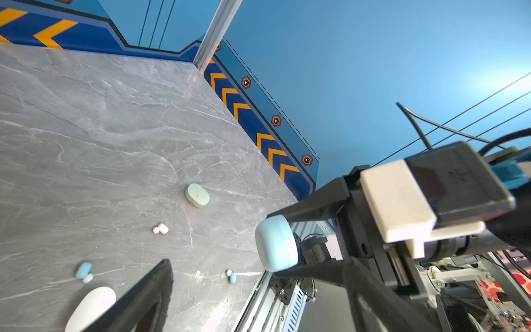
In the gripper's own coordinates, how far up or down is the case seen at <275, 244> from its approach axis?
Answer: 3.2 centimetres down.
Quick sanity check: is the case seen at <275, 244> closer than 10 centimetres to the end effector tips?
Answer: Yep.
